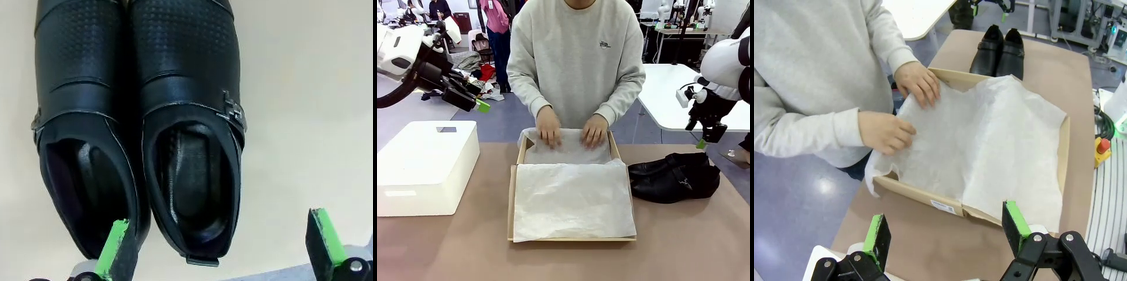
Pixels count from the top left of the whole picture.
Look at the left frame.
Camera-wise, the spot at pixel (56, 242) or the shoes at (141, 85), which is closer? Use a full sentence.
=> For the spot at pixel (56, 242) versus the shoes at (141, 85), closer to the camera is the shoes at (141, 85).
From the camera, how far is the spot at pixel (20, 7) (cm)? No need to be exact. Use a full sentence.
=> Relative to the camera, the spot at pixel (20, 7) sits at a depth of 26cm.
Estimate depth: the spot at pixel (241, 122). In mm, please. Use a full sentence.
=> Measured from the camera, the spot at pixel (241, 122) is 227mm away.
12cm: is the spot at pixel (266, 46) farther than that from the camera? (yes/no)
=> Yes
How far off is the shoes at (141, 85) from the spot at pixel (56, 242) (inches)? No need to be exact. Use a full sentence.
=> The estimated distance from the shoes at (141, 85) to the spot at pixel (56, 242) is 9in.
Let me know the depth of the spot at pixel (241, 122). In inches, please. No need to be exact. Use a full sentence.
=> Measured from the camera, the spot at pixel (241, 122) is 9in away.
